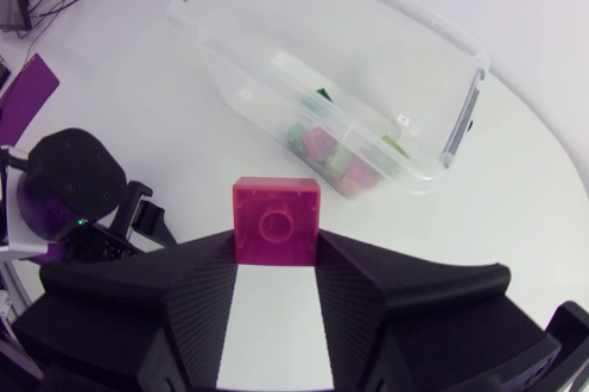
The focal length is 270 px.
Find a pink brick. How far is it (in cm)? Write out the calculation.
Pixel: (277, 212)
Opposite edges: (234, 221), (318, 221)
Apparent size = 318 − 234 = 84 px
Actual size ≈ 3.1 cm
Depth = focal length × actual size / apparent size = 270 × 3.1 / 84 = 10.0 cm
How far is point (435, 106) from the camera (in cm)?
28.6
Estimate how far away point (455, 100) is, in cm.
22.5
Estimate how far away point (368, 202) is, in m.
0.33
